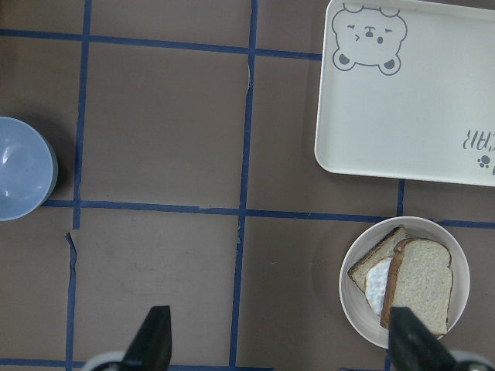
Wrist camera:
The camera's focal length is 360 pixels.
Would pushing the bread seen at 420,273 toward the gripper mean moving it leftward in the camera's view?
yes
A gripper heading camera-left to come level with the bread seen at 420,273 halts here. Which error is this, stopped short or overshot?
overshot
